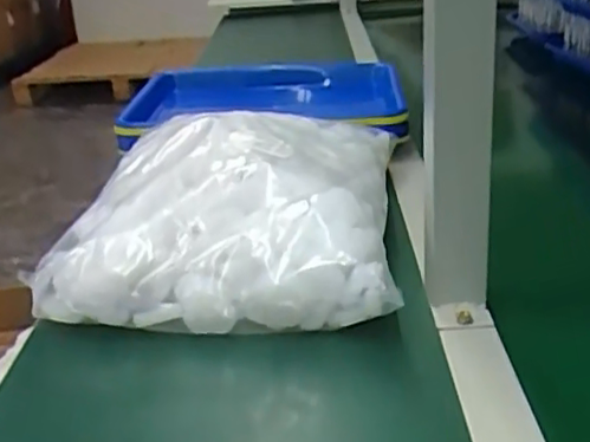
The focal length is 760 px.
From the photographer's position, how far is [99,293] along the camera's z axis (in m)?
0.528

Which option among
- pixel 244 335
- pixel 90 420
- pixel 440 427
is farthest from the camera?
pixel 244 335

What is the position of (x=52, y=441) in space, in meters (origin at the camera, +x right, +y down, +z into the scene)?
(-0.148, 0.134, 0.465)

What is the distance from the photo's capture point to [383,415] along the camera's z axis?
0.453 meters

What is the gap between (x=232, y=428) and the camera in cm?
46.1

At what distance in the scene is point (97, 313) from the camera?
0.534m

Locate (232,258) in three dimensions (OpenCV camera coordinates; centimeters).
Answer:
(-4.5, 2.7, 54.4)

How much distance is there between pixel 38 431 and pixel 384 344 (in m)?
0.227

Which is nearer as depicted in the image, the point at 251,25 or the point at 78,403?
the point at 78,403

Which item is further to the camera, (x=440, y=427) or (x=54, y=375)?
(x=54, y=375)

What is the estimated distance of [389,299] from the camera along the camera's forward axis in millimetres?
508

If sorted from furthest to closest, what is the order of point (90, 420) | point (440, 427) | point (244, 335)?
1. point (244, 335)
2. point (90, 420)
3. point (440, 427)

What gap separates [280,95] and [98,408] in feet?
2.064

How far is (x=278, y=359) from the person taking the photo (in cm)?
51.3

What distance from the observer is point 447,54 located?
50.3 cm

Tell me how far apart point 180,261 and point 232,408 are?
4.56 inches

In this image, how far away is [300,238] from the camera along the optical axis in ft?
1.774

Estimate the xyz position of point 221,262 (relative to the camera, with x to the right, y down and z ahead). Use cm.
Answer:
(-5.3, 3.0, 54.6)

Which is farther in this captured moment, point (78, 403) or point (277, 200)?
point (277, 200)

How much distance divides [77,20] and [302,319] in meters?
2.432

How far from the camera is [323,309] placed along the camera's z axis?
1.720 feet

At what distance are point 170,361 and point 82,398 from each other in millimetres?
63

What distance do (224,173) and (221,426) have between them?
194 millimetres
